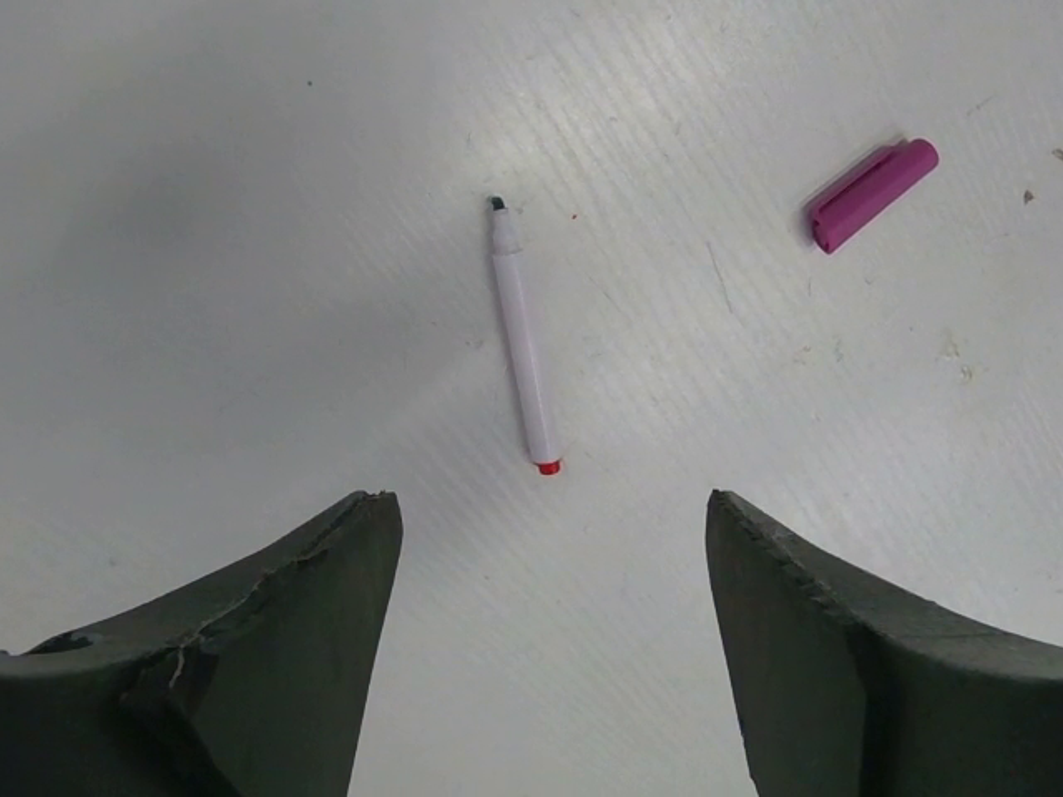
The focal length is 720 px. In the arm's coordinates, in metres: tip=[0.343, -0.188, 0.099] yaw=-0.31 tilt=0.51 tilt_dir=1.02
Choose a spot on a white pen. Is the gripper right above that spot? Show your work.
White pen: at (537, 415)
Where the gripper would land: (517, 369)
Gap right in the picture ≈ 0.005 m
Gap up in the picture ≈ -0.016 m
Picture right, in the arm's axes = (cos(yaw), sin(yaw)) = (cos(-0.31), sin(-0.31)) = (0.952, -0.305)
Picture up, in the arm's axes = (-sin(yaw), cos(yaw)) = (0.305, 0.952)
Move = gap right × picture right + gap up × picture up = 0.005 × (0.952, -0.305) + (-0.016) × (0.305, 0.952) = (0.000, -0.017) m
Target = tip + move = (0.343, -0.188) + (0.000, -0.017) = (0.343, -0.205) m
Length of the move = √(0.000² + (-0.017)²) = 0.017 m
Lined up (within 0.02 m)? 0.017 < 0.02, so yes
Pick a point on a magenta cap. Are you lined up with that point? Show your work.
Magenta cap: at (904, 161)
Where the gripper would land: (517, 369)
Gap right in the picture ≈ 0.116 m
Gap up in the picture ≈ 0.060 m
Picture right, in the arm's axes = (cos(yaw), sin(yaw)) = (cos(-0.31), sin(-0.31)) = (0.952, -0.305)
Picture up, in the arm's axes = (-sin(yaw), cos(yaw)) = (0.305, 0.952)
Move = gap right × picture right + gap up × picture up = 0.116 × (0.952, -0.305) + 0.060 × (0.305, 0.952) = (0.129, 0.022) m
Target = tip + move = (0.343, -0.188) + (0.129, 0.022) = (0.472, -0.166) m
Length of the move = √(0.129² + 0.022²) = 0.131 m
Lined up (within 0.02 m)? 0.131 ≥ 0.02, so no
